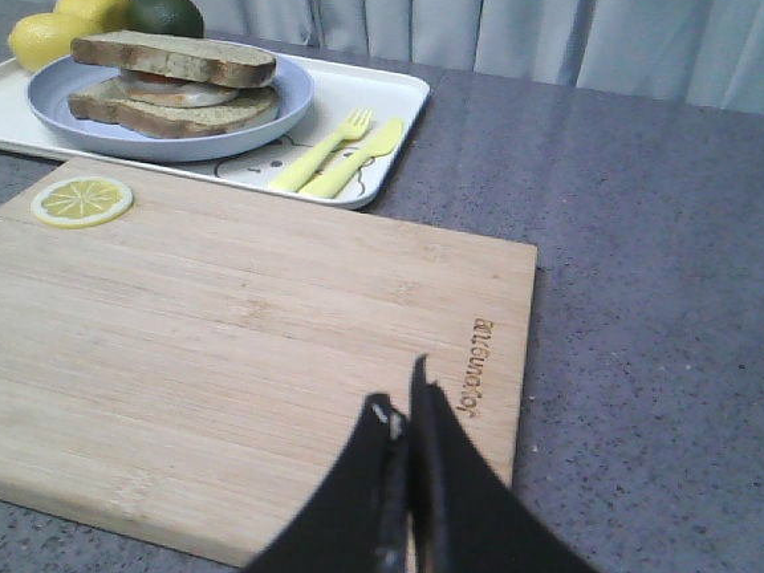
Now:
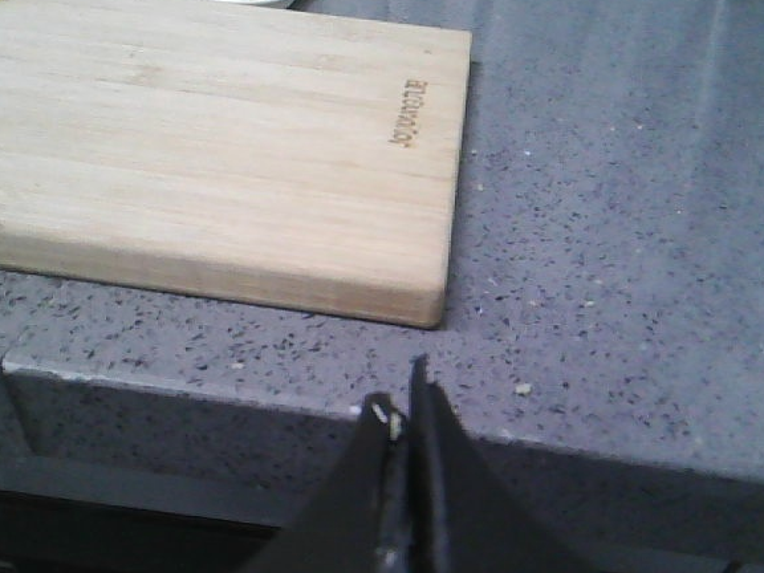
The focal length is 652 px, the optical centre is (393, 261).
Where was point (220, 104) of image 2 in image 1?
[316, 354]
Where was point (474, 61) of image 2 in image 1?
[538, 267]
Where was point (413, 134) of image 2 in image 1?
[478, 399]
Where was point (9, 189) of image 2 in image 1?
[151, 469]
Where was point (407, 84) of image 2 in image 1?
[476, 324]
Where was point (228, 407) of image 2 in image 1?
out of view
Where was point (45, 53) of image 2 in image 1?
[173, 283]
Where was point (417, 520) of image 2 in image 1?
on the gripper
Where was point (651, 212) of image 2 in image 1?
[689, 490]
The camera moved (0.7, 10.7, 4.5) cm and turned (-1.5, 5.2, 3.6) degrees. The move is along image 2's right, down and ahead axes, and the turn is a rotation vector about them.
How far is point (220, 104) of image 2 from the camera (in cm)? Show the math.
Same point in image 1: (316, 354)
Lens distortion: small
With the camera's turn undone = (316, 354) rotated by (1.5, -5.2, -3.6) degrees = (261, 344)
Disparity in y = 344 - 104 = 240 px
Pixels from centre = 344 - 261 = 83 px
Depth = (focal length * move down - pixels from centre * move ahead) / disparity = (652 * 10.7 - 83 * 4.5) / 240 = (6976.4 - 373.5) / 240 = 6602.9 / 240 = 27.5 cm
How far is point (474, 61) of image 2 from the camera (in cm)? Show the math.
Same point in image 1: (538, 267)
Lens distortion: small
With the camera's turn undone = (538, 267) rotated by (1.5, -5.2, -3.6) degrees = (477, 243)
Disparity in y = 243 - 61 = 182 px
Pixels from centre = 243 - 261 = -18 px
Depth = (focal length * move down - pixels from centre * move ahead) / disparity = (652 * 10.7 - (-18) * 4.5) / 182 = (6976.4 - (-81)) / 182 = 7057.4 / 182 = 38.8 cm
